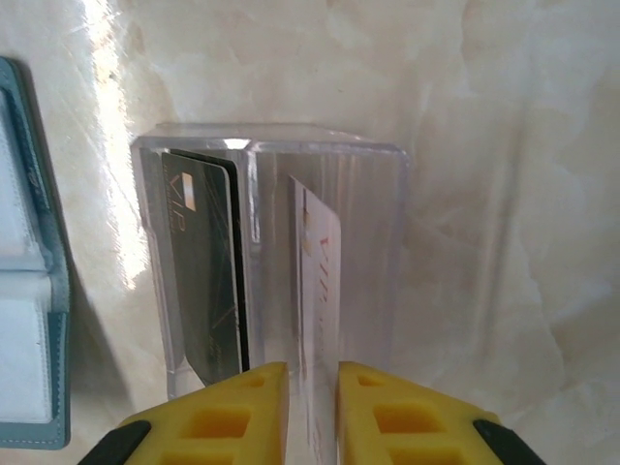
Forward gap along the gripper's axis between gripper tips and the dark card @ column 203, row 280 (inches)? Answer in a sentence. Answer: The approach-axis offset between the TCP and the dark card @ column 203, row 280 is 1.3 in.
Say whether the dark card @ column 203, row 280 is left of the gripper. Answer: yep
